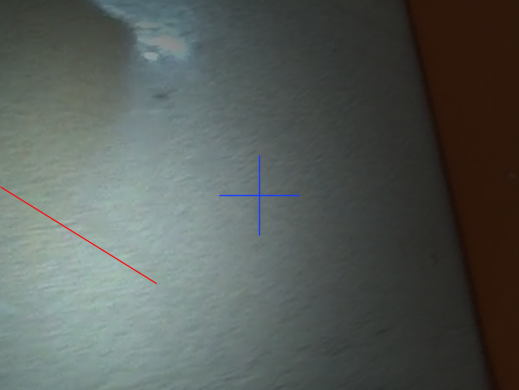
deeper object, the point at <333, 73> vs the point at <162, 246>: The point at <333, 73>.
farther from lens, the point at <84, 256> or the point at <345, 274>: The point at <345, 274>.
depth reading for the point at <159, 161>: 9.6 cm.
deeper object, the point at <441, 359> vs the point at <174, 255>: The point at <441, 359>.
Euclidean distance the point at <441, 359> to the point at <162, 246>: 5.8 cm.
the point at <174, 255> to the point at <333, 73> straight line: 5.1 cm.
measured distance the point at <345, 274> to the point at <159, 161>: 3.7 cm.
